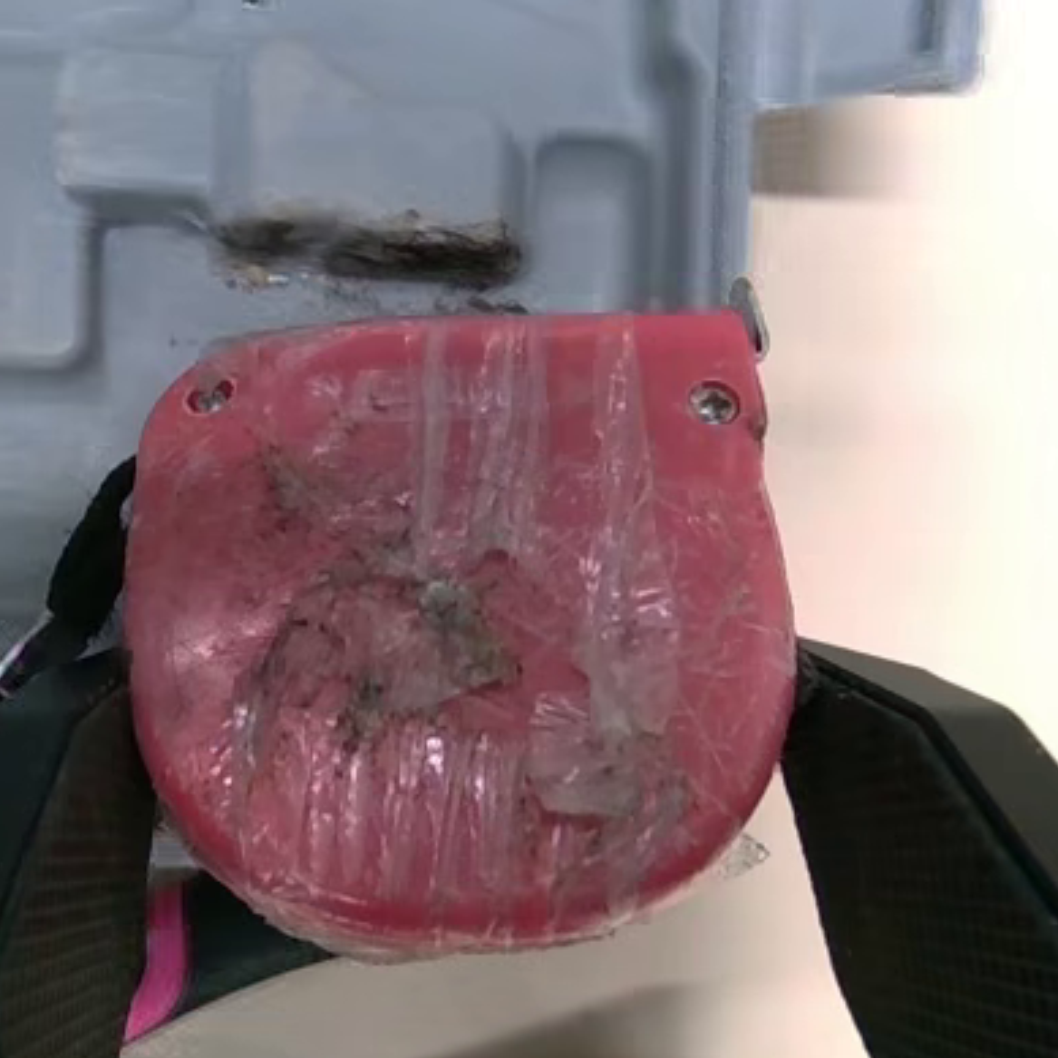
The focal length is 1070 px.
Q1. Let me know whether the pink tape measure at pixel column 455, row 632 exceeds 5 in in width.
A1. No

